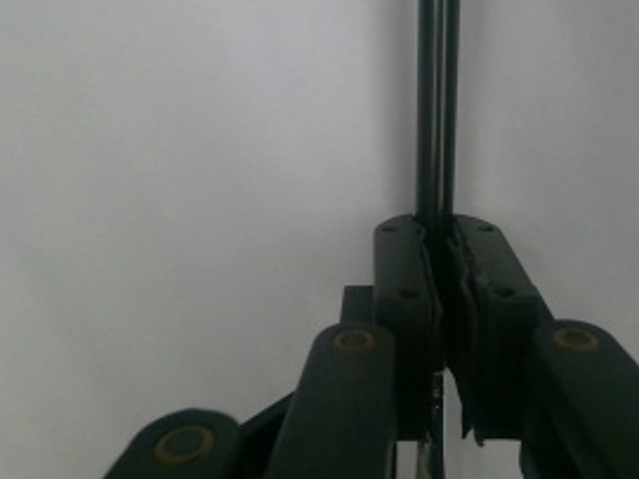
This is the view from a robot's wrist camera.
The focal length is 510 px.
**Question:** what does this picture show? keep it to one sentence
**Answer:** a dark robot gripper is holding a thin black rod against a plain pale grey background.

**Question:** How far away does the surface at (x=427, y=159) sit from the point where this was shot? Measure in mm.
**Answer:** 96 mm.

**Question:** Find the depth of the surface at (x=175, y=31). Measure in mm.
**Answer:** 111 mm.

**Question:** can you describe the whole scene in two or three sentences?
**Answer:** a black gripper with jointed fingers reaches in from the bottom of the view, its jaws closed around a slim, shiny dark rod. the rod runs straight up and out of the top of the frame. behind it is a plain light grey surface with a few soft shadows and nothing else on it.

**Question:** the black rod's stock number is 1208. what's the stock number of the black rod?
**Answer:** it's 1208

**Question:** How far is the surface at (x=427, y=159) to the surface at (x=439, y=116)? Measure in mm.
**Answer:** 9 mm.

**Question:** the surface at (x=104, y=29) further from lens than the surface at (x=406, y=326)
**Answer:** Yes.

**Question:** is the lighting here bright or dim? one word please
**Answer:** dim

